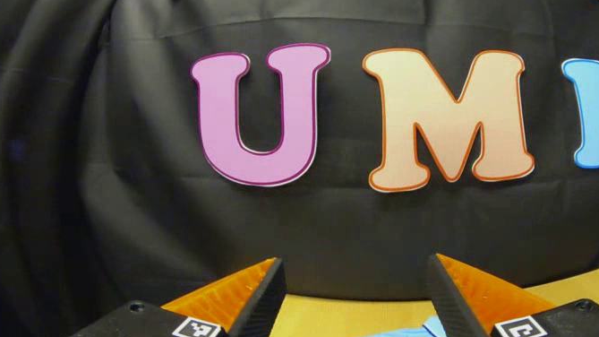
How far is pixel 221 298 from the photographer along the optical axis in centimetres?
10.7

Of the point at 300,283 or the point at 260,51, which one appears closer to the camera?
the point at 260,51

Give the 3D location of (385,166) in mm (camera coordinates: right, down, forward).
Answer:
(152, -3, 492)

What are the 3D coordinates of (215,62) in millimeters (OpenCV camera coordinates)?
(-190, -247, 556)

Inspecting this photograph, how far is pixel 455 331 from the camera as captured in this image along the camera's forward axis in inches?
3.34

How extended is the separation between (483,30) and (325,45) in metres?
0.332

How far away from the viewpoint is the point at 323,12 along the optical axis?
51.2cm

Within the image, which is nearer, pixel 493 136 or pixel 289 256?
pixel 493 136

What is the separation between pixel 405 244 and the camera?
0.514 meters

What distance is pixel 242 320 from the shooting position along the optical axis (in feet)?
0.302

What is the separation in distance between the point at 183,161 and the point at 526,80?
74.4 centimetres

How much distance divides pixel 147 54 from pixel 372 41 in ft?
1.849

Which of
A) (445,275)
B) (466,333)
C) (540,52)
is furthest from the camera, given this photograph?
(540,52)

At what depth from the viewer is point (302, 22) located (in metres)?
0.522

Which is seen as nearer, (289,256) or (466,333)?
(466,333)

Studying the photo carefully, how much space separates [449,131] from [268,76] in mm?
365

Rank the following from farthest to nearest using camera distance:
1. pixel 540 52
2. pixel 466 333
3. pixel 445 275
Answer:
1. pixel 540 52
2. pixel 445 275
3. pixel 466 333

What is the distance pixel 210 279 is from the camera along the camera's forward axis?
0.665 meters

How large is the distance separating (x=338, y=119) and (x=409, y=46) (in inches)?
8.52

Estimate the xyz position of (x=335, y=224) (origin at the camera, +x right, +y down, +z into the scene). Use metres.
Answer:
(0.066, 0.123, 0.540)

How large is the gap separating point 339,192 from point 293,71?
270 millimetres

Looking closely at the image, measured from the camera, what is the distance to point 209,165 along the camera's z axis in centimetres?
58.3

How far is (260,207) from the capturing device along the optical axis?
572 millimetres
